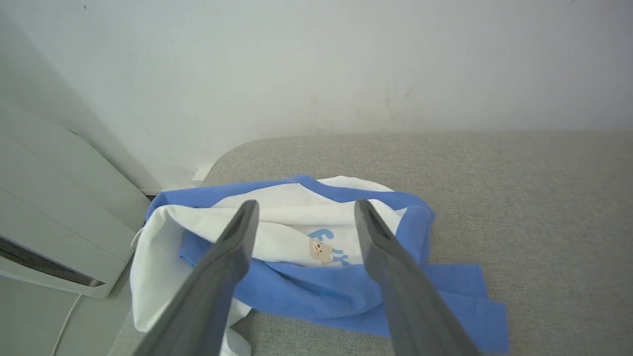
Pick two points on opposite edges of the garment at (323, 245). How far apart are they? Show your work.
True size ≈ 13.8 cm
Endpoints: (318, 323), (328, 179)
Size in pixels = √((328 - 318)² + (323 - 179)²) = 144 px
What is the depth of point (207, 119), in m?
0.592
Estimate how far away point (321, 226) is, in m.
0.229
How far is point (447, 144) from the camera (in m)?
0.347
